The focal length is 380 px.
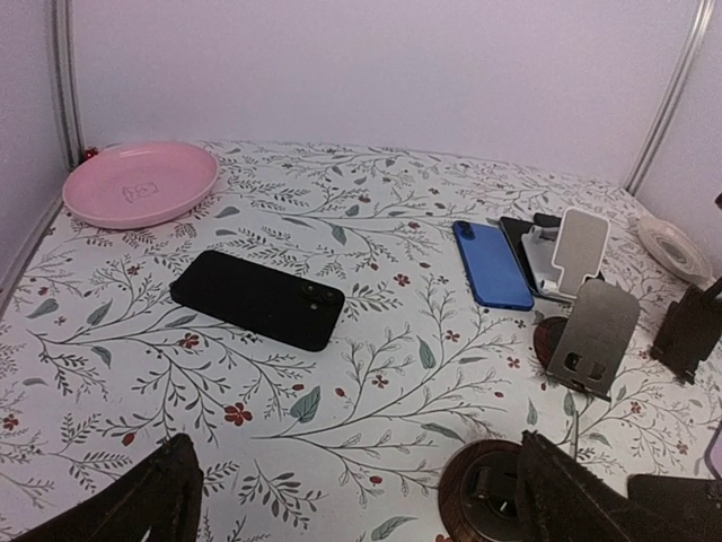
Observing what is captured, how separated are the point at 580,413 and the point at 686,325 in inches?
7.68

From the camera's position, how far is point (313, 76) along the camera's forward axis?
21.00 inches

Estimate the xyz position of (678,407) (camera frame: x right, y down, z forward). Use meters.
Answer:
(0.350, 0.154, 0.298)

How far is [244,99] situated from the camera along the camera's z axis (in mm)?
534

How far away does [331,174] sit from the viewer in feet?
1.729

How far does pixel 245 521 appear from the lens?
18.9 cm

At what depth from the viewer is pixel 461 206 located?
1.723ft

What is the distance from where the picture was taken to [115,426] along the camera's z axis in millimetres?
213

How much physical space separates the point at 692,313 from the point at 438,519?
36.9 centimetres

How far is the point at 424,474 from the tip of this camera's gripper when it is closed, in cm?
17.1

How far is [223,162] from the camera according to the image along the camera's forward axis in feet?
1.675

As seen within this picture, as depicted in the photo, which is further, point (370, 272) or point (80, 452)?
point (370, 272)

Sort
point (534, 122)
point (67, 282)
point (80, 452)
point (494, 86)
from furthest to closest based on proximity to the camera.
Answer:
point (534, 122)
point (494, 86)
point (67, 282)
point (80, 452)

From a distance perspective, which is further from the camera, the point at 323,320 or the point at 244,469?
the point at 323,320

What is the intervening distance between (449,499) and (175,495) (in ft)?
0.643

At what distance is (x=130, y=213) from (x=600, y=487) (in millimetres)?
457

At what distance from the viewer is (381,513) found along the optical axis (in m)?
0.208

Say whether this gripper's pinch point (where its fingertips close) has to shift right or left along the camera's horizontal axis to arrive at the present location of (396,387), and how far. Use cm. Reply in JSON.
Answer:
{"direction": "right", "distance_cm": 3.0}

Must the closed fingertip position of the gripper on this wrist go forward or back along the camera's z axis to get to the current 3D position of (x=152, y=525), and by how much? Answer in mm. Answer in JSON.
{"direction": "back", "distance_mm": 22}

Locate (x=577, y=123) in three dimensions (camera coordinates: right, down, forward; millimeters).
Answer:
(455, -295, 672)

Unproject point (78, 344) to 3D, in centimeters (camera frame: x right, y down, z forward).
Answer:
(-22.7, 6.4, 25.2)

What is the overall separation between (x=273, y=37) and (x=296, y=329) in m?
0.425

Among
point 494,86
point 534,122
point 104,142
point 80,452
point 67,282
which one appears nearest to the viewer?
point 80,452

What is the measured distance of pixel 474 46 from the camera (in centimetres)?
54.2

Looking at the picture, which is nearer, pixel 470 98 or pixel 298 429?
pixel 298 429

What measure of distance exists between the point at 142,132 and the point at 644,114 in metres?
1.033

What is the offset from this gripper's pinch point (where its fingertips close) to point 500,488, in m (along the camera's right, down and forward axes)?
(0.091, 0.090, 0.112)
